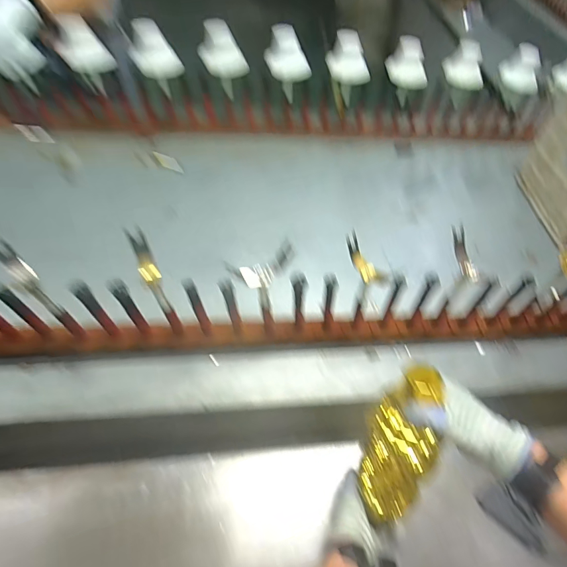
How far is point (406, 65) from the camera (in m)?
0.908
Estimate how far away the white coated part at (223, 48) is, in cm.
88.0
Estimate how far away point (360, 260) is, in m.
0.527
